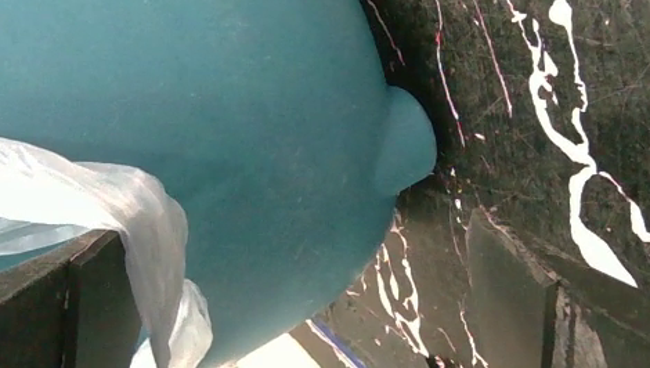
For point (434,338) and point (338,54), which is farther from the camera?
Answer: point (434,338)
Identify the one closer to the camera: point (365,323) or point (190,311).
Answer: point (190,311)
Work out how far point (434,338) is from point (264,197). In mm, please.
Answer: 147
how far point (338,54) from point (190,311)
In mm, please.
Answer: 90
What is the distance between the camera and point (288,40) (mm)?
Answer: 183
Is point (567,6) less than 200 millimeters away from where the picture was taken?
Answer: Yep.
